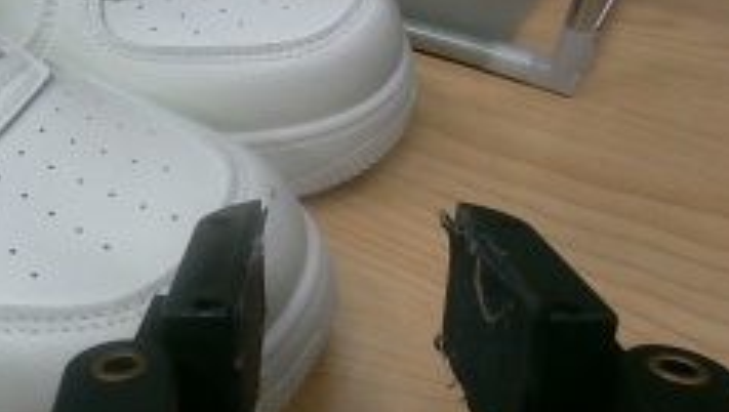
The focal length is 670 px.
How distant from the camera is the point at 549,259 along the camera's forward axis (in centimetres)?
8.9

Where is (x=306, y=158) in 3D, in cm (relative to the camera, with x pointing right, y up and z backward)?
(-1.8, 1.4, -20.3)

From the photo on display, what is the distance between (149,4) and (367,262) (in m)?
0.101

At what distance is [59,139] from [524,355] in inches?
4.04

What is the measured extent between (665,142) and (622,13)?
0.084 metres

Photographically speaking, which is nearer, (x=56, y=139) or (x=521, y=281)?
(x=521, y=281)

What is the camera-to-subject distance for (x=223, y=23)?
0.194 meters

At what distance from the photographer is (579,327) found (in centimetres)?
7.6

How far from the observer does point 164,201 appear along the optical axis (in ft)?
0.415

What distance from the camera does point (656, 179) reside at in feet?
0.762

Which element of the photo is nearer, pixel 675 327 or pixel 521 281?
pixel 521 281

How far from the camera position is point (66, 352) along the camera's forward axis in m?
0.098

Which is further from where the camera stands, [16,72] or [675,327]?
[675,327]

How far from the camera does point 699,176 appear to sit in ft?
0.768

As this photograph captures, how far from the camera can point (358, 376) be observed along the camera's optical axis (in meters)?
0.176

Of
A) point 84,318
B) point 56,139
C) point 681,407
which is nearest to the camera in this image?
point 681,407

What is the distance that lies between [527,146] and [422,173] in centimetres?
4.0

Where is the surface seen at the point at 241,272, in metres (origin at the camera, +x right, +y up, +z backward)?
(-0.015, -0.008, -0.080)

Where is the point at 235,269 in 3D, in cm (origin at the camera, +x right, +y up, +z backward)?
(-1.6, -0.8, -8.1)

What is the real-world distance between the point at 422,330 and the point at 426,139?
0.263 feet

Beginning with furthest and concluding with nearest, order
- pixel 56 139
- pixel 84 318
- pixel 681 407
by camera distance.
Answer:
1. pixel 56 139
2. pixel 84 318
3. pixel 681 407

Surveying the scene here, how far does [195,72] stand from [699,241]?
16.0 centimetres

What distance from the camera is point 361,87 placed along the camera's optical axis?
20.3 cm
